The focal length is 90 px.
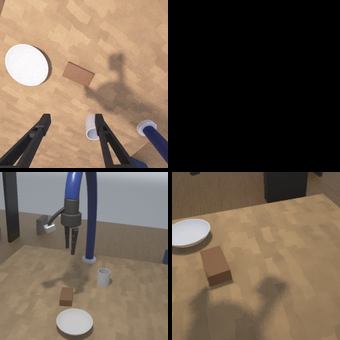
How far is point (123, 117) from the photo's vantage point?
0.422m

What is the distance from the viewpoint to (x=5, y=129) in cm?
41.8

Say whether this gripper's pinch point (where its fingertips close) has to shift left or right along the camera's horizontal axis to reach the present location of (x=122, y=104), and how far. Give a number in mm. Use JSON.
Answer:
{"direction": "right", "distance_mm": 190}

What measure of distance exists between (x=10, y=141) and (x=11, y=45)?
0.475 metres

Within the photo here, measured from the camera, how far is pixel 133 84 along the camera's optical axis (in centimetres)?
36.7

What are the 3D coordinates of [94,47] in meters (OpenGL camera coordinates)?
(0.037, 0.131, -0.311)

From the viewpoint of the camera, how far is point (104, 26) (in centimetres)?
29.1

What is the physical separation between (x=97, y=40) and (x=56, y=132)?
0.463 meters

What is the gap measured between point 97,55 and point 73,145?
47.6 cm

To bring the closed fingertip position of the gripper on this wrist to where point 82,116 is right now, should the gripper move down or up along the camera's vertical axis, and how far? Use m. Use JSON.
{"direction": "down", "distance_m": 0.112}

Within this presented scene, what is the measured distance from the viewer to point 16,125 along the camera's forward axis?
41.2 centimetres

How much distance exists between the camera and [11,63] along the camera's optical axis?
0.300 metres

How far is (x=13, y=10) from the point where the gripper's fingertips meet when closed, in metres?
0.373

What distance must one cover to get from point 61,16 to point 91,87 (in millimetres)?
267

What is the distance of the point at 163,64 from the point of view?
1.124 feet

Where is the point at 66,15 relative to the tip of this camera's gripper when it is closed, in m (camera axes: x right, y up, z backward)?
(-0.043, 0.262, -0.166)

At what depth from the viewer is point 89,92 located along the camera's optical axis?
37.1 cm

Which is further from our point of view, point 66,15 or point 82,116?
point 82,116

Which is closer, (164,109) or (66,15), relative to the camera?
(66,15)

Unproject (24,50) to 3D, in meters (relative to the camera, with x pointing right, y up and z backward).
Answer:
(-0.205, 0.113, -0.294)

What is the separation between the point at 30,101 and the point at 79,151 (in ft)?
1.255

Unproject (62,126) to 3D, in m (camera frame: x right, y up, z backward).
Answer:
(-0.104, -0.210, -0.425)

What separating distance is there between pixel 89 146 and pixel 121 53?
0.496m

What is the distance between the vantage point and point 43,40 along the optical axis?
29.7 cm
